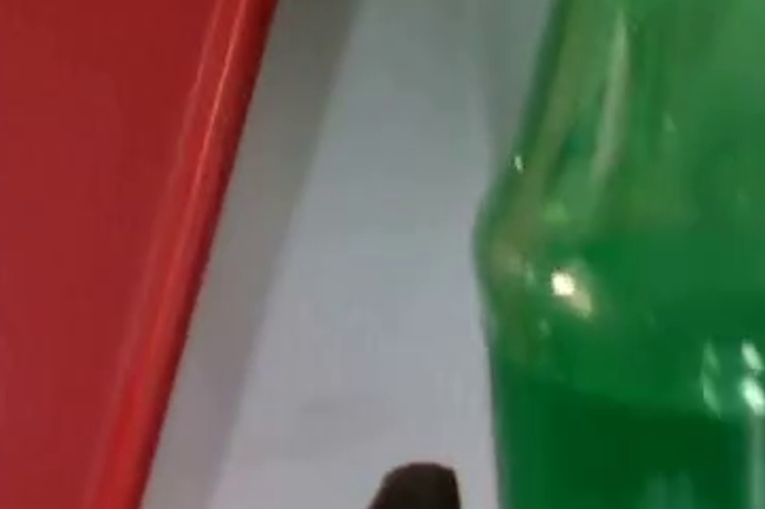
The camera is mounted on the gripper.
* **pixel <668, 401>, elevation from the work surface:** 6 centimetres
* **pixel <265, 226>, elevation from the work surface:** 0 centimetres
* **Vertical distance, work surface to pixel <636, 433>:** 6 centimetres
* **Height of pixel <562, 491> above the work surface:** 5 centimetres
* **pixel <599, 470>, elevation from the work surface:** 5 centimetres
